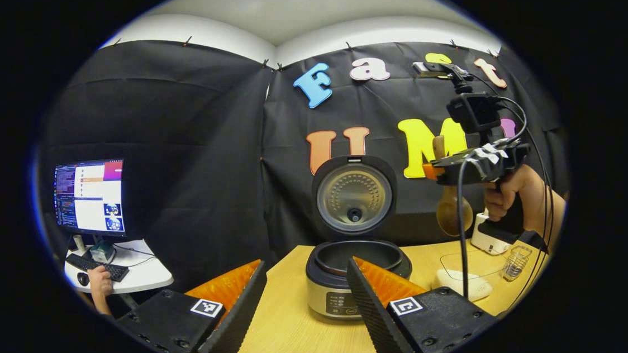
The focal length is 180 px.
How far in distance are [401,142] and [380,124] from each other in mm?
141

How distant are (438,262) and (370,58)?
1.192 m

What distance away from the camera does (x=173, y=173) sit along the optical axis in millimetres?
590

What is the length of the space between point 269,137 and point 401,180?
0.724m

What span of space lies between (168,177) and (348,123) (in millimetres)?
890

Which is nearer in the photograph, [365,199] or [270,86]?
[365,199]

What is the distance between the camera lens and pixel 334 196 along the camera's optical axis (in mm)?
454

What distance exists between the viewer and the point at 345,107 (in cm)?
85.1

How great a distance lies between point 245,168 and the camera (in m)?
0.871

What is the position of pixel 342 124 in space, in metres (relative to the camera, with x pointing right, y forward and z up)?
(0.142, 0.850, 0.296)

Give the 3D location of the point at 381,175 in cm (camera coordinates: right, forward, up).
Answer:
(16.6, 41.5, 0.4)

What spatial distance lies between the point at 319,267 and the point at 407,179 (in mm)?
575

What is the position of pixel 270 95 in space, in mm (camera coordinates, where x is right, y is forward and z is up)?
(-274, 1009, 599)

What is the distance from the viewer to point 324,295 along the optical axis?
9.49 inches

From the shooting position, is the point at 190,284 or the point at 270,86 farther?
the point at 270,86

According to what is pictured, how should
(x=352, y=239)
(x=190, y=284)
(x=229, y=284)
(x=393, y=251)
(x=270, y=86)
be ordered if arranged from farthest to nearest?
(x=270, y=86), (x=190, y=284), (x=352, y=239), (x=393, y=251), (x=229, y=284)

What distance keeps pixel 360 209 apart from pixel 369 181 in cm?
9.2

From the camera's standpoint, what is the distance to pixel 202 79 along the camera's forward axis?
26.06 inches

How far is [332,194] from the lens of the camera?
1.483ft

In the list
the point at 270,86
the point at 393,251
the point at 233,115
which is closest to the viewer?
the point at 393,251

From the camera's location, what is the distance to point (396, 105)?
0.717 meters

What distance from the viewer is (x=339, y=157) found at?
0.414 m

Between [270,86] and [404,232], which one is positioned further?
[270,86]
